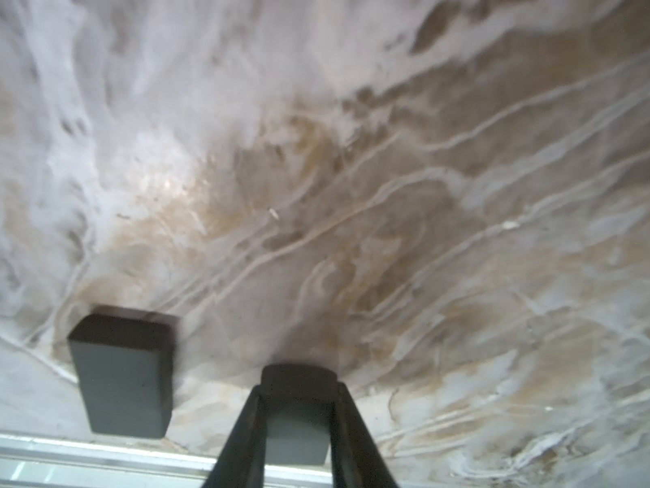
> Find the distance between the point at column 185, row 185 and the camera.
It's roughly 62 millimeters from the lens.
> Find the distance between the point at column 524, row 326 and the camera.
It's roughly 96 millimeters from the lens.
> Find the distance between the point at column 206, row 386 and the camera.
It's roughly 97 millimeters from the lens.
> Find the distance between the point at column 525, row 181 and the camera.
It's roughly 71 millimeters from the lens.
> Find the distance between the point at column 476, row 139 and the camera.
It's roughly 65 millimeters from the lens.
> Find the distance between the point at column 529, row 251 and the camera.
It's roughly 82 millimeters from the lens.
